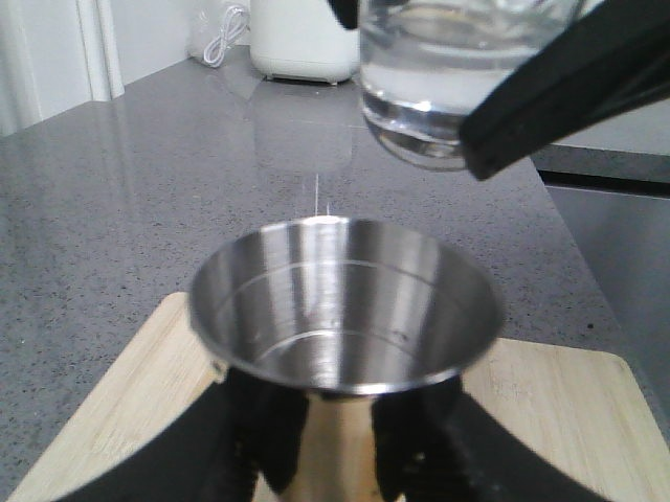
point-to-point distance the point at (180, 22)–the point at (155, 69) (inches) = 5
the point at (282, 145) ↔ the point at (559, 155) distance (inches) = 15
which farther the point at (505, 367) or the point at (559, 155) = point at (559, 155)
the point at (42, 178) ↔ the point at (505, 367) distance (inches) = 18
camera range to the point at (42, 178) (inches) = 20
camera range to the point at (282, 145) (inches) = 26
